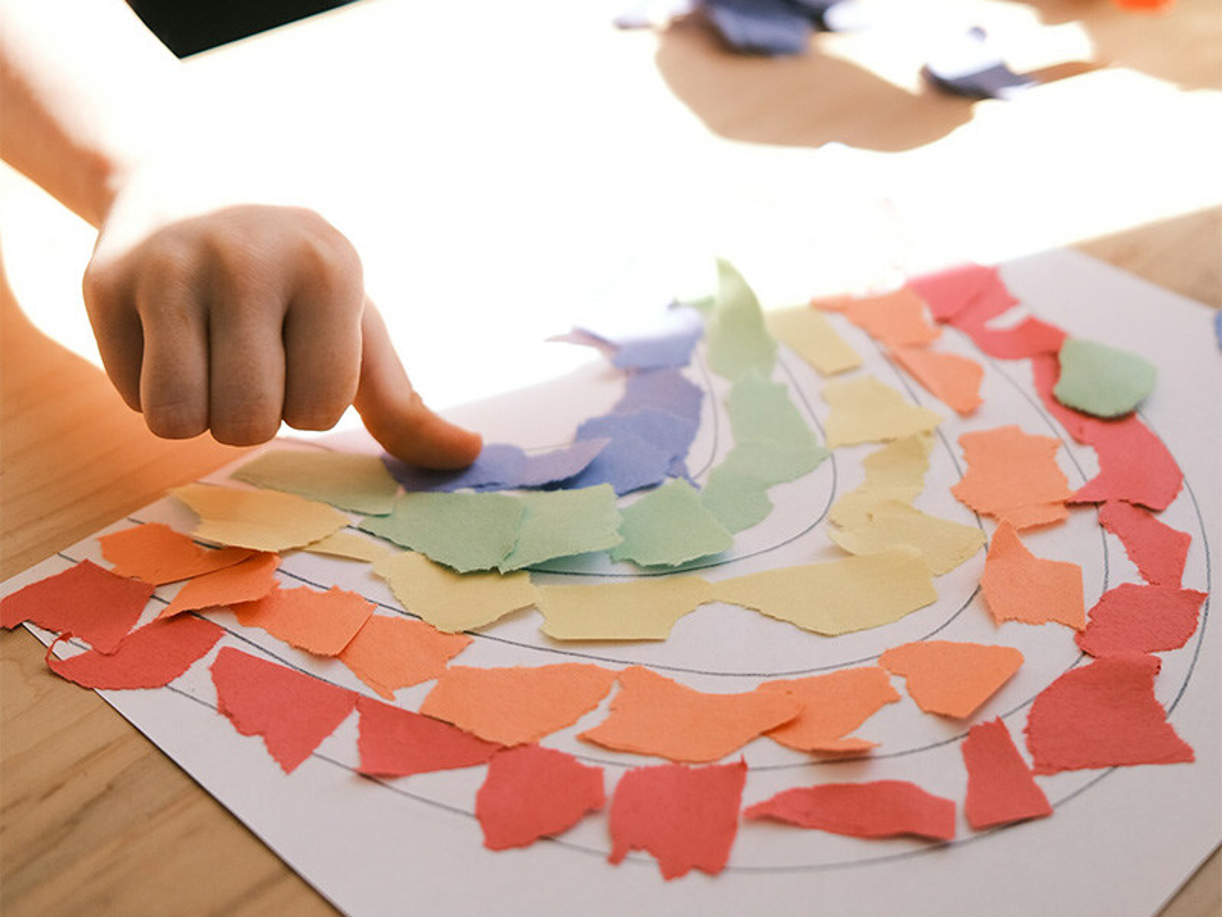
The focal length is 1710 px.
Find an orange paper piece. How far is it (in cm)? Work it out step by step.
Pixel: (686, 719)
Endpoints: (578, 737), (801, 711)
Apparent span = √((801 − 578)² + (737 − 711)²) = 225 px
Physical span ≈ 4.4 cm
Distance = focal length × physical span ÷ apparent span = 1710 × 4.4 ÷ 225 = 33.4 cm
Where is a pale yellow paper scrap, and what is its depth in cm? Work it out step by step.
Pixel: (837, 592)
Endpoints: (717, 599), (932, 584)
Apparent span = √((932 − 717)² + (599 − 584)²) = 216 px
Physical span ≈ 4.6 cm
Distance = focal length × physical span ÷ apparent span = 1710 × 4.6 ÷ 216 = 36.4 cm
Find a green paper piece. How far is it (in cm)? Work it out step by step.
Pixel: (324, 479)
Endpoints: (239, 468), (397, 489)
Apparent span = √((397 − 239)² + (489 − 468)²) = 159 px
Physical span ≈ 3.7 cm
Distance = focal length × physical span ÷ apparent span = 1710 × 3.7 ÷ 159 = 39.8 cm
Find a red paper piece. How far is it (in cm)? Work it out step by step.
Pixel: (862, 810)
Endpoints: (747, 807), (953, 815)
Apparent span = √((953 − 747)² + (815 − 807)²) = 206 px
Physical span ≈ 3.9 cm
Distance = focal length × physical span ÷ apparent span = 1710 × 3.9 ÷ 206 = 32.4 cm
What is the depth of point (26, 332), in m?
0.434
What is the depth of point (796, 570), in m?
0.372
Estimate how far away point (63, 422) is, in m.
0.407
